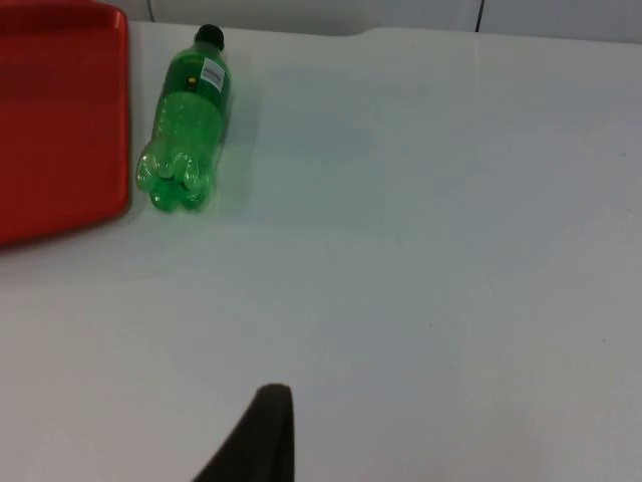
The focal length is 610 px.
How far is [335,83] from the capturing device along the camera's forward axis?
641mm

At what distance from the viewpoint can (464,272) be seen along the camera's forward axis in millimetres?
479

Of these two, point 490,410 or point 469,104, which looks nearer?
point 490,410

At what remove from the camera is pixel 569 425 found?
0.399 metres

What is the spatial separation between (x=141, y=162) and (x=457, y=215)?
266mm

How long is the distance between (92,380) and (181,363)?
0.060 metres

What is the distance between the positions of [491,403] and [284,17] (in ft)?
1.700

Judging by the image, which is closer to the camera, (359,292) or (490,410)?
(490,410)

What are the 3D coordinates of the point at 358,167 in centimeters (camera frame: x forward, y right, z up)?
(55.8, 3.5, 8.4)

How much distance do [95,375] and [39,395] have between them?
0.123ft

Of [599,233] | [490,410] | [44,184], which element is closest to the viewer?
[490,410]

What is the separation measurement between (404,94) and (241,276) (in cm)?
27.7

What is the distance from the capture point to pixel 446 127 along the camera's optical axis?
59.4 centimetres

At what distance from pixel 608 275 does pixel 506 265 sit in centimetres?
7.7

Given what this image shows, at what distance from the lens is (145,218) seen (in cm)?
52.1

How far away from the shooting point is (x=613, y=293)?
46.5cm

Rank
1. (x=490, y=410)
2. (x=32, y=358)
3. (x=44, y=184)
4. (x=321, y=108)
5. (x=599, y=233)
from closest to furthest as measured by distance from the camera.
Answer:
(x=490, y=410)
(x=32, y=358)
(x=599, y=233)
(x=44, y=184)
(x=321, y=108)

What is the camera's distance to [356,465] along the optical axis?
0.383m

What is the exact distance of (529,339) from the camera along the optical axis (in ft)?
1.443

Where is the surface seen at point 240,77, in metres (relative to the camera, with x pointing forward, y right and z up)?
(0.650, -0.084, 0.192)

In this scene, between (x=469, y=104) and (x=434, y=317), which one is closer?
(x=434, y=317)

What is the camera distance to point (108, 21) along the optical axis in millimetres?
709

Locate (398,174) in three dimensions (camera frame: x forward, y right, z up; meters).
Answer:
(0.552, 0.071, 0.076)
